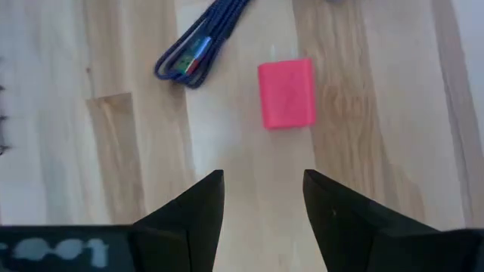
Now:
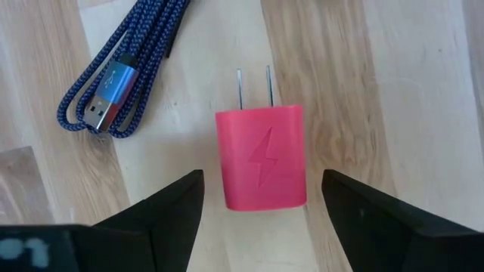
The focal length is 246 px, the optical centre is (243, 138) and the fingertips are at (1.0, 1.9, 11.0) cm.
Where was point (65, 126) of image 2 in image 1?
[158, 76]
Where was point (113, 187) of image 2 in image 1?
[180, 124]
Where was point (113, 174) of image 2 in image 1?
[181, 114]
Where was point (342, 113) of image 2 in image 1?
[344, 82]
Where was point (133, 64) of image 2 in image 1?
[210, 36]
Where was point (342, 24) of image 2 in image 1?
[347, 22]
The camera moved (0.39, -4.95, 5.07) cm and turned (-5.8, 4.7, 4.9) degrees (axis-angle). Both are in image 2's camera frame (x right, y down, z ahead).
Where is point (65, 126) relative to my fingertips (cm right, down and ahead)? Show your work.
In image 1: (158, 76)
Lens distortion: small
Without the rotation = (158, 76) rotated by (5.8, -4.7, -4.9) degrees = (125, 55)
Disparity in y = 55 - 126 = -71 px
Pixels from centre = 55 - 138 = -83 px
Depth = (focal length * move down - pixels from centre * move ahead) / disparity = (246 * (-4.95) - (-83) * 5.07) / (-71) = (-1217.7 - (-420.81)) / (-71) = -796.89 / (-71) = 11.2 cm
Right of the camera = (x - centre x) * depth / focal length = (65 - 243) * 11.2 / 246 = -8.1 cm
Down from the camera = (y - centre y) * depth / focal length = (126 - 138) * 11.2 / 246 = -0.5 cm
From the fingertips = (right, down, depth) - fingertips = (-8.1, -0.5, 11.2) - (1.0, 1.9, 11.0) = (-9.1, -2.4, 0.2) cm
Would closing now pinch that exact spot? no
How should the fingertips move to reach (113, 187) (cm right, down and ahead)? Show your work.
In image 1: (180, 124)
Lens distortion: small
Without the rotation = (180, 124) rotated by (5.8, -4.7, -4.9) degrees = (155, 105)
Disparity in y = 105 - 187 = -82 px
Pixels from centre = 105 - 138 = -33 px
Depth = (focal length * move down - pixels from centre * move ahead) / disparity = (246 * (-4.95) - (-33) * 5.07) / (-82) = (-1217.7 - (-167.31)) / (-82) = -1050.39 / (-82) = 12.8 cm
Right of the camera = (x - centre x) * depth / focal length = (113 - 243) * 12.8 / 246 = -6.8 cm
Down from the camera = (y - centre y) * depth / focal length = (187 - 138) * 12.8 / 246 = 2.5 cm
From the fingertips = (right, down, depth) - fingertips = (-6.8, 2.5, 12.8) - (1.0, 1.9, 11.0) = (-7.8, 0.6, 1.8) cm
Would closing now pinch that exact spot? no
